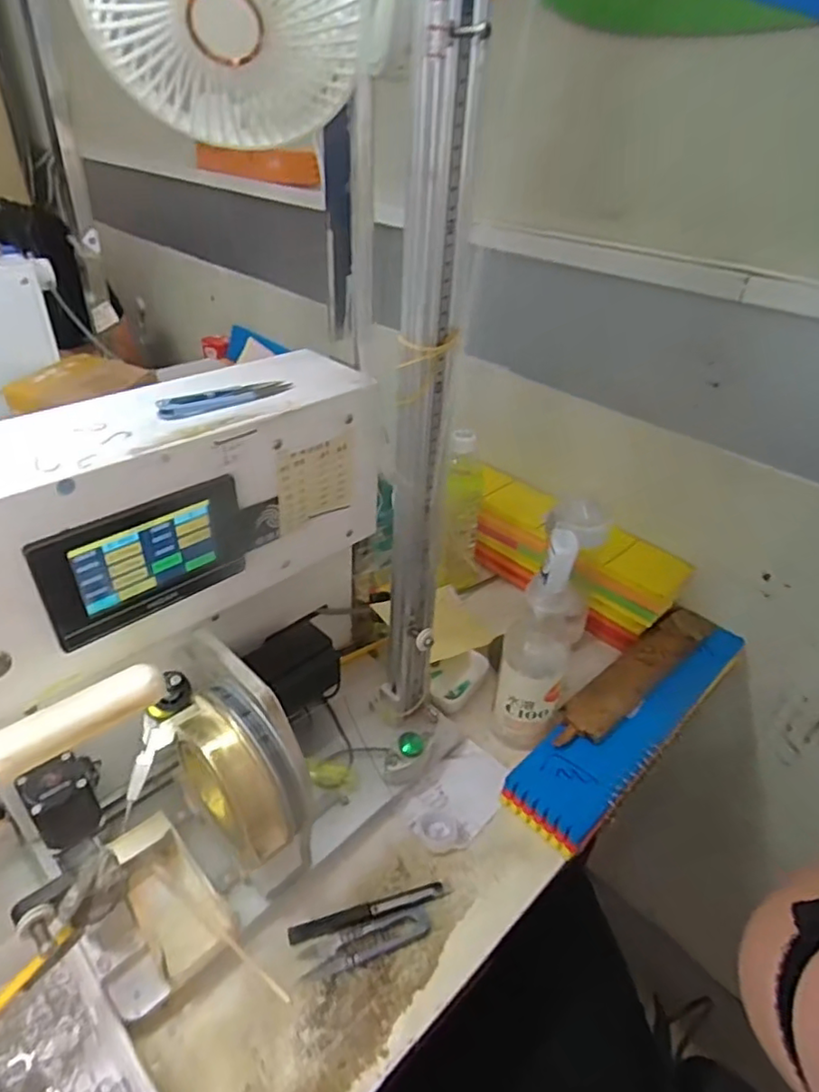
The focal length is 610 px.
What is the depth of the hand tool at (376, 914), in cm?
47.6
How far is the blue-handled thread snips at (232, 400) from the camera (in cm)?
43.1
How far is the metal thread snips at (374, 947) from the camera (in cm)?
46.0
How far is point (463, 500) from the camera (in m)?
0.68
